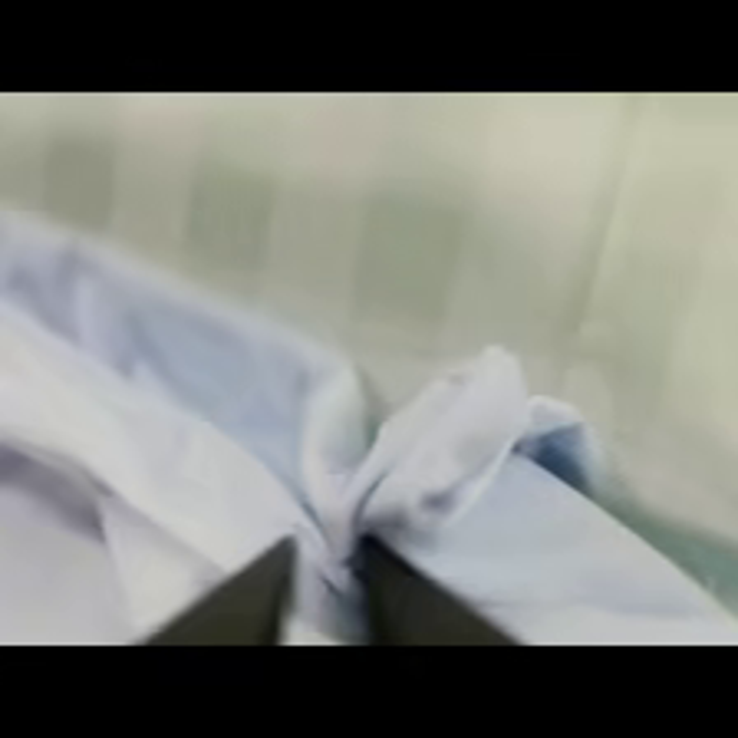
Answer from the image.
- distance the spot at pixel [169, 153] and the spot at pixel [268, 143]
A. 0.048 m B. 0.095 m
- A
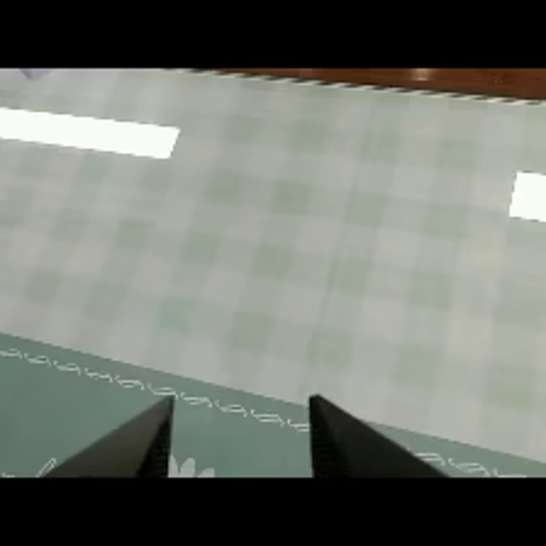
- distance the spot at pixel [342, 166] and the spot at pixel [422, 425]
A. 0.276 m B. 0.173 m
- A
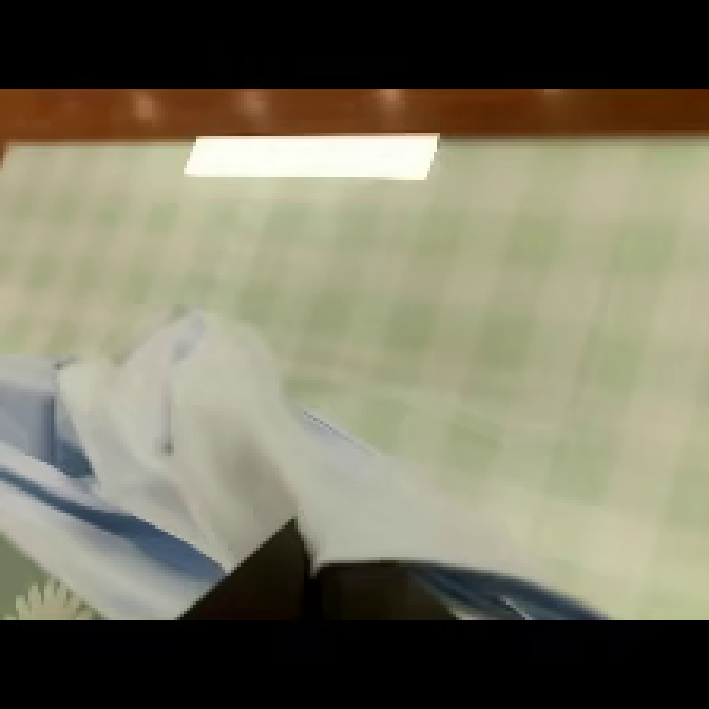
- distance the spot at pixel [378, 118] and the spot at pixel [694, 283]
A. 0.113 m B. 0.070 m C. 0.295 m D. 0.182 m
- C
